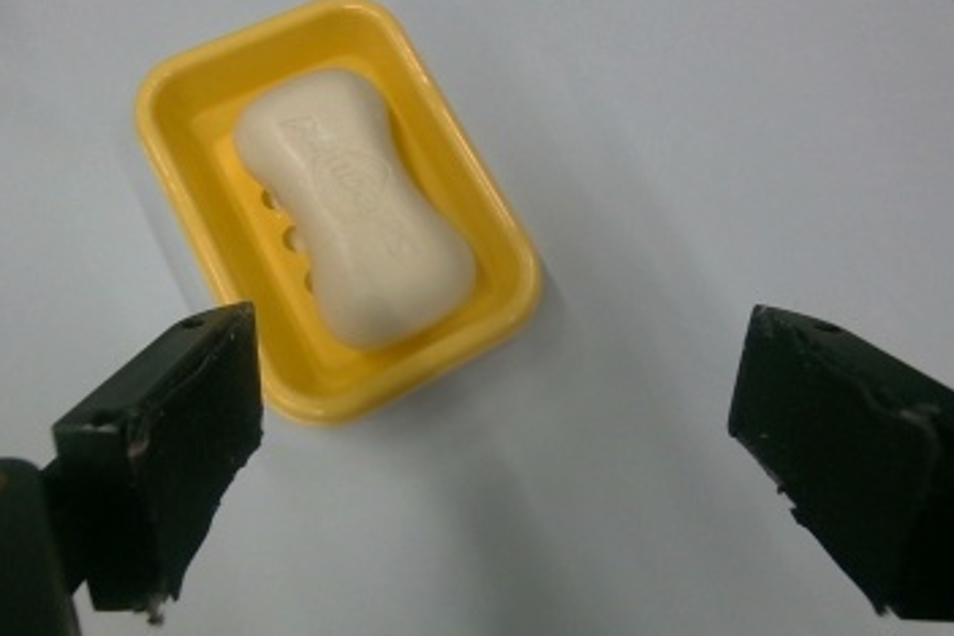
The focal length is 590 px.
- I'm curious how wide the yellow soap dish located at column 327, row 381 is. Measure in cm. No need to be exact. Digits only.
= 9
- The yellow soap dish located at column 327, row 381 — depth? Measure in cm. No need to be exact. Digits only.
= 18
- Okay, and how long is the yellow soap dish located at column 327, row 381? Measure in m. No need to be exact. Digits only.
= 0.13
